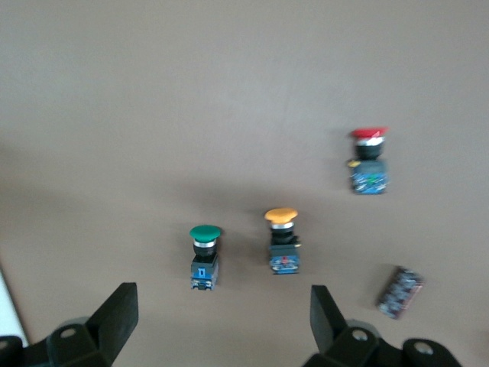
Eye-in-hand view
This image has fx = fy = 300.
To line the hand up with the red-capped button at (368, 161), how far left or right, and how far up or down?
1: 15.8 centimetres to the left, 6.5 centimetres down
2: 15.8 centimetres to the right, 6.5 centimetres up
3: 15.8 centimetres to the right, 6.5 centimetres down
4: 15.8 centimetres to the left, 6.5 centimetres up
=> 2
How far away from the fingertips is the green-capped button at (205, 256)?
1: 22.4 centimetres
2: 12.4 centimetres
=> 1
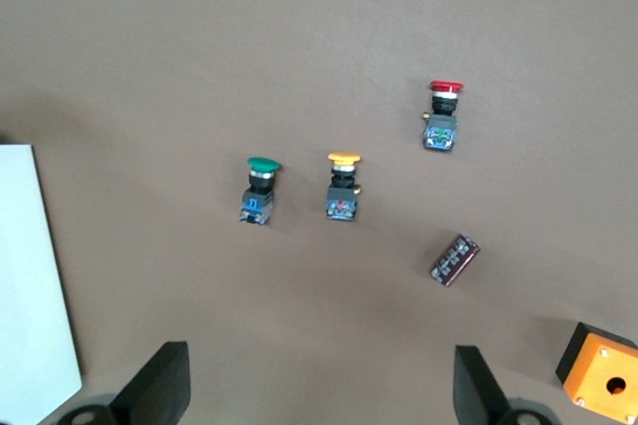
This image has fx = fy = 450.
To line the hand up with the button at (261, 189), how far left or right, and how far up or down?
1: 10.1 centimetres to the left, 1.7 centimetres up
2: 10.1 centimetres to the right, 1.7 centimetres up
=> 1
